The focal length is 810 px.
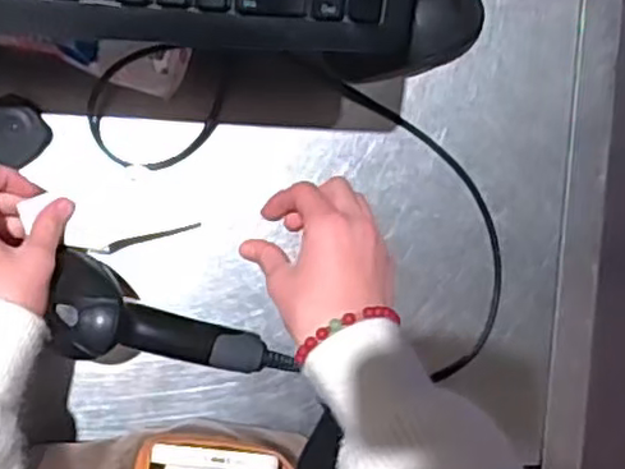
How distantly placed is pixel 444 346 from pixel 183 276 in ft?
0.648

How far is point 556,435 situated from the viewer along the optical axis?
2.034 ft

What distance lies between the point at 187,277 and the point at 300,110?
14.6 cm

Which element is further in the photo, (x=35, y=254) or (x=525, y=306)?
(x=525, y=306)

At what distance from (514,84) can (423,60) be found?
81 millimetres

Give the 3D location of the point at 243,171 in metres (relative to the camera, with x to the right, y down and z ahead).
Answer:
(-0.050, -0.045, 0.581)

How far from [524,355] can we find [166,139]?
309 millimetres

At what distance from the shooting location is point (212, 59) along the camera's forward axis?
1.741 feet

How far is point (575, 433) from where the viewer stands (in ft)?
2.040

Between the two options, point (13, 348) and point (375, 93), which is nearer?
point (13, 348)

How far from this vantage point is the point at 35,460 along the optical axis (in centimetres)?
50.0

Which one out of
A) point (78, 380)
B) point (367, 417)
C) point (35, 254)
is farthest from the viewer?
point (78, 380)

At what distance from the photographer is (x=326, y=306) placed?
488 millimetres

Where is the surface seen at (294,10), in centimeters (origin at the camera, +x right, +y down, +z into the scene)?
(-0.9, -10.8, 38.7)

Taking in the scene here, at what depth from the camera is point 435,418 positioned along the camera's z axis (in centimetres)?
46.3

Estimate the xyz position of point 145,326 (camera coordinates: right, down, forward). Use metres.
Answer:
(-0.106, 0.058, 0.514)

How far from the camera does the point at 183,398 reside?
1.939 feet

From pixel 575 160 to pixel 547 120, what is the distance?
3.8cm

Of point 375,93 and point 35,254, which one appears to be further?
point 375,93

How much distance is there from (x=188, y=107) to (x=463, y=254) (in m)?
0.225

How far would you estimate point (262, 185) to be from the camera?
58.3 cm

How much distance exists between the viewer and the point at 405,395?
46.7cm

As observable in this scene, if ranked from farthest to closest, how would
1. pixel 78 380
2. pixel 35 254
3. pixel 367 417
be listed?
pixel 78 380 → pixel 35 254 → pixel 367 417
